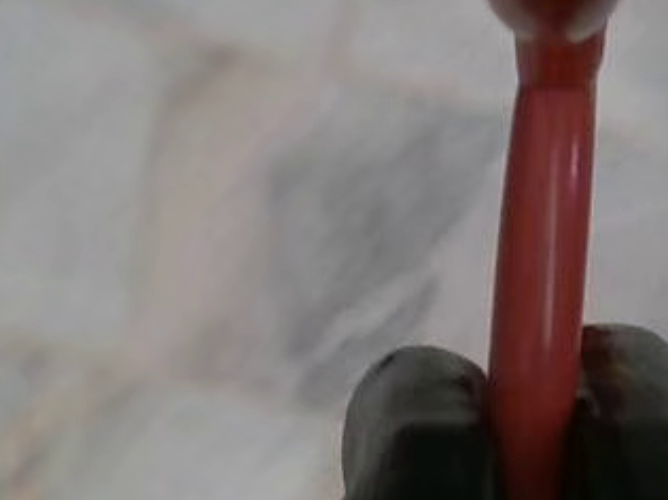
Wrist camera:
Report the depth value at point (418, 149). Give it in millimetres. 643 mm
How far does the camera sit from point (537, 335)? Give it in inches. 3 in
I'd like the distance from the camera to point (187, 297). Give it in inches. 26 in
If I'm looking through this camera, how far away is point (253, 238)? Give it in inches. 26 in
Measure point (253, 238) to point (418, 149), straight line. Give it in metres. 0.14 m
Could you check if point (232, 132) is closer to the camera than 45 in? Yes
